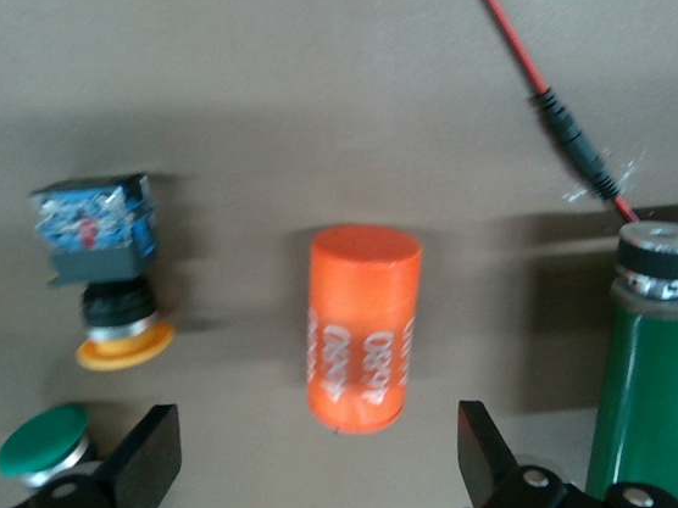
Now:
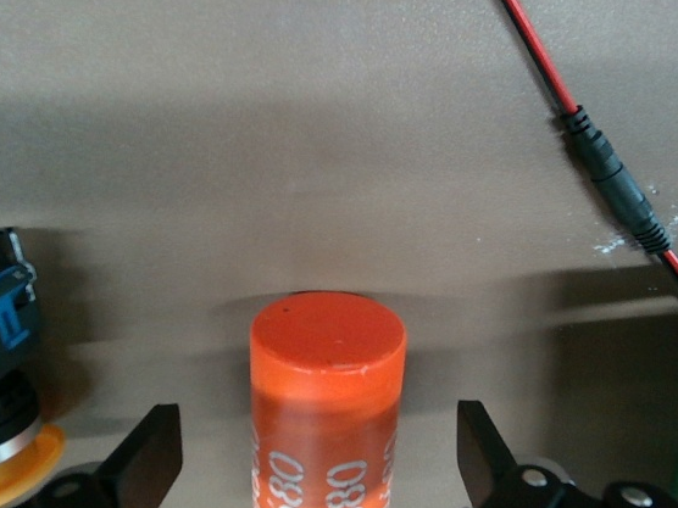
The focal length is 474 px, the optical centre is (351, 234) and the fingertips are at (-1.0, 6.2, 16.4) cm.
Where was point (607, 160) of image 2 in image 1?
[569, 127]
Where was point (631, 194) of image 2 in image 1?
[587, 153]
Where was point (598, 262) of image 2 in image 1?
[565, 207]
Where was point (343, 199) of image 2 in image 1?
[376, 155]
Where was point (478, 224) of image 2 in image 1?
[475, 176]
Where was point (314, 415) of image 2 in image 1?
[357, 296]
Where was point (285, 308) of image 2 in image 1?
[336, 231]
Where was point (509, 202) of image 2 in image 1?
[497, 160]
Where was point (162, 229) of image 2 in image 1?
[246, 176]
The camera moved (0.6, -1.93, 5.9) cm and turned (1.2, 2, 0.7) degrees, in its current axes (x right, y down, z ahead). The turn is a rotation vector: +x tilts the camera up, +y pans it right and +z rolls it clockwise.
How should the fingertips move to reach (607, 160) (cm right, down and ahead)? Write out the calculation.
Same point in image 1: (569, 127)
Lens distortion: small
Corrected for the turn = (569, 127) rotated by (-1.2, -2, -0.7) degrees = (547, 136)
Shift in x = 547 - 607 = -60 px
Pixels from centre = 547 - 351 = 196 px
Depth = (focal length × move right - pixels from centre × move ahead) / shift = (474 × 0.6 - 196 × 5.9) / (-60) = (284.4 - 1156.4) / (-60) = -872 / (-60) = 14.5 cm
Right of the camera = (x - centre x) × depth / focal length = (607 - 351) × 14.5 / 474 = 7.8 cm
Down from the camera = (y - centre y) × depth / focal length = (160 - 234) × 14.5 / 474 = -2.3 cm
From the fingertips = (right, down, depth) - fingertips = (7.8, -2.3, 14.5) - (-1.0, 6.2, 16.4) = (8.8, -8.5, -1.9) cm
Between the fingers? no
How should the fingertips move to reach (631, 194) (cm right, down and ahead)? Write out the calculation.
Same point in image 1: (587, 153)
Lens distortion: small
Corrected for the turn = (587, 153) rotated by (-1.2, -2, -0.7) degrees = (565, 162)
Shift in x = 565 - 631 = -66 px
Pixels from centre = 565 - 351 = 214 px
Depth = (focal length × move right - pixels from centre × move ahead) / shift = (474 × 0.6 - 214 × 5.9) / (-66) = (284.4 - 1262.6) / (-66) = -978.2 / (-66) = 14.8 cm
Right of the camera = (x - centre x) × depth / focal length = (631 - 351) × 14.8 / 474 = 8.7 cm
Down from the camera = (y - centre y) × depth / focal length = (194 - 234) × 14.8 / 474 = -1.2 cm
From the fingertips = (right, down, depth) - fingertips = (8.7, -1.2, 14.8) - (-1.0, 6.2, 16.4) = (9.7, -7.4, -1.6) cm
Between the fingers? no
